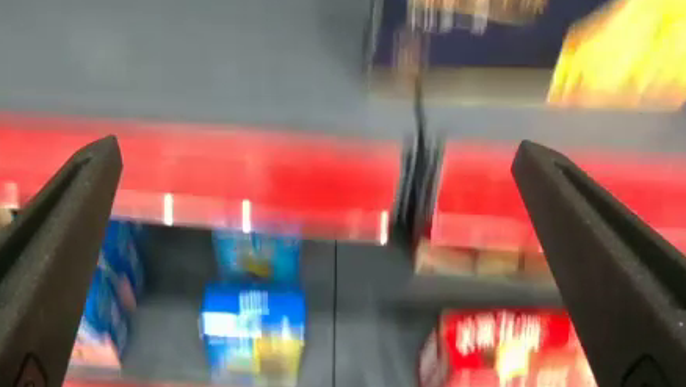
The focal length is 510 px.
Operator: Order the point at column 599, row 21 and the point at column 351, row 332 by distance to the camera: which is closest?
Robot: The point at column 599, row 21
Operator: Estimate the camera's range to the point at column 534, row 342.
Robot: Roughly 513 millimetres
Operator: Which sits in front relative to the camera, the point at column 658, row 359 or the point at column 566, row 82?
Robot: The point at column 658, row 359
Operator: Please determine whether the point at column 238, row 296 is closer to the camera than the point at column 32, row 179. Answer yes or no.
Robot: No
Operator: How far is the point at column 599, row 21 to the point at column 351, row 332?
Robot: Roughly 465 millimetres
